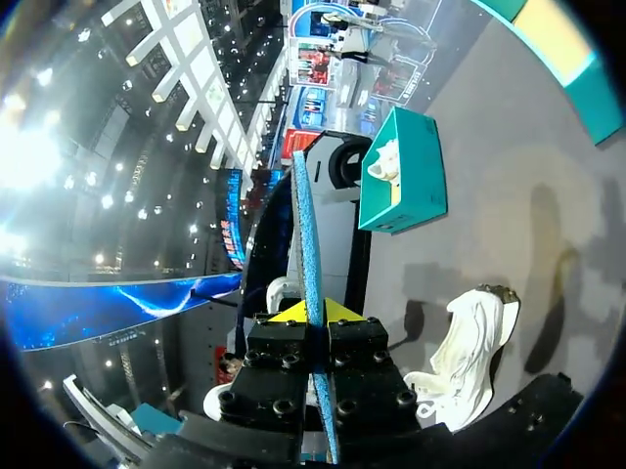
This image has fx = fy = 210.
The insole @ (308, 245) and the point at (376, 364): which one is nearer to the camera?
the point at (376, 364)
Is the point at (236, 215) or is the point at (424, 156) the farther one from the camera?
the point at (236, 215)
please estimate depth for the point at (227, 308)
5.89 metres
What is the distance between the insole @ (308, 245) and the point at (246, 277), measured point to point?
2.88 metres
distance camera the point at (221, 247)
6.37 metres
